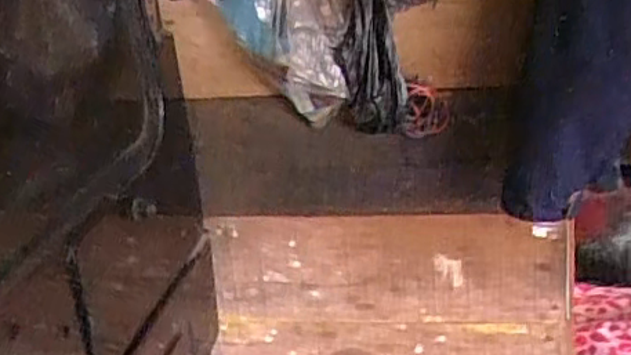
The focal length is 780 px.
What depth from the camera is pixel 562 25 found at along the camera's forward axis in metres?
0.910

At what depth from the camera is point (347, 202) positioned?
1.158m

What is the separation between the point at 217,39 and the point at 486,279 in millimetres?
507

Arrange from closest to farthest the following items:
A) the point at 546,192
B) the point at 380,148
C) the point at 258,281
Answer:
the point at 546,192 < the point at 380,148 < the point at 258,281

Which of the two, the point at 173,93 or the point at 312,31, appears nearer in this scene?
the point at 312,31

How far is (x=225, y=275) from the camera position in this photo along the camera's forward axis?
1.184 meters

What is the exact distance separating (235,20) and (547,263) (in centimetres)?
54.4

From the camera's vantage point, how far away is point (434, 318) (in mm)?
1156

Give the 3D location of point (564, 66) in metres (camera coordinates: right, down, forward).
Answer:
(0.318, -0.141, 0.984)

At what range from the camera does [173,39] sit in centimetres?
104.6

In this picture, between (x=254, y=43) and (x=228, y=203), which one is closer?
(x=254, y=43)

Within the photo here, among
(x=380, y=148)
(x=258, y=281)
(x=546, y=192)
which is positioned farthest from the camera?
(x=258, y=281)

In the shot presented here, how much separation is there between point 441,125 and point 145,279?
1.677 feet

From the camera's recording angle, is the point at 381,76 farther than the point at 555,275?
No

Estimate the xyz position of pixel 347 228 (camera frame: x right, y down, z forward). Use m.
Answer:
(0.046, 0.074, 1.125)

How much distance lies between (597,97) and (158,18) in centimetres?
55.3

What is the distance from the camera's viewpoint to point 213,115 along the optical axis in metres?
1.106

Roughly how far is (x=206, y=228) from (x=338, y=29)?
1.264ft

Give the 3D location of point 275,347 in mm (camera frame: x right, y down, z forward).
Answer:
(-63, 266, 1228)

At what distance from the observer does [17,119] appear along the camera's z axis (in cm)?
105.2

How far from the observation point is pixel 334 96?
38.97 inches

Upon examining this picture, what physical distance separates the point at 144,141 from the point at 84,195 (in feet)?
0.421

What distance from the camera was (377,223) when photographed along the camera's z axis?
1.116 metres
